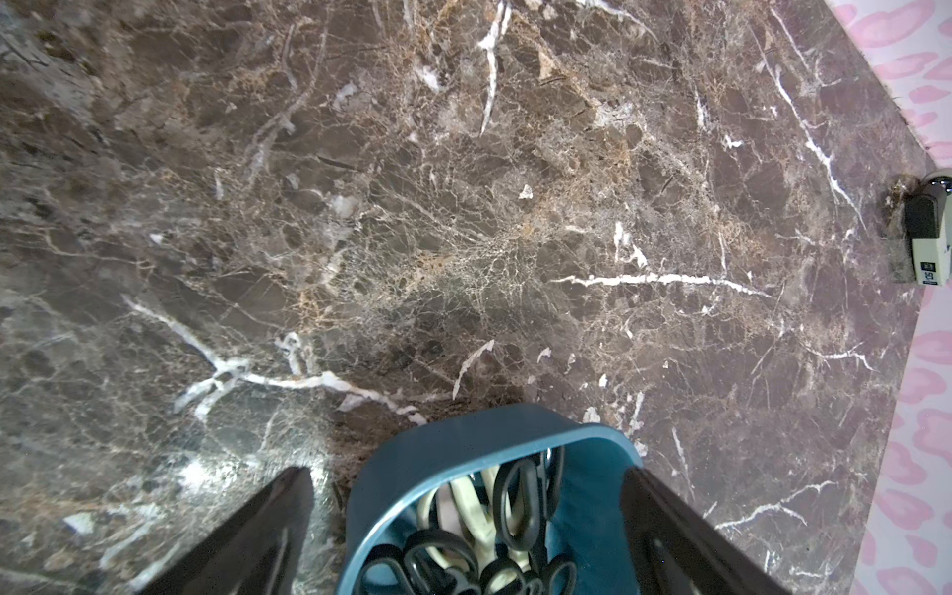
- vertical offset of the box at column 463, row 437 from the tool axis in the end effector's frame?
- 1.7 in down
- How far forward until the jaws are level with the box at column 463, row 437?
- 2.2 in
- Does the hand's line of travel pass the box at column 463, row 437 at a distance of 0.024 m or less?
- No
